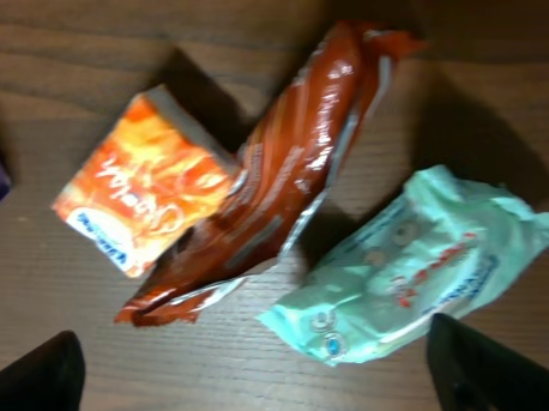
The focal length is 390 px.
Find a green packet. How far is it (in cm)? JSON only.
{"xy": [440, 253], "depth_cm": 14.1}
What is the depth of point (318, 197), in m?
0.151
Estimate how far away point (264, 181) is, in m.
0.159
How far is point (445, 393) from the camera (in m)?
0.083
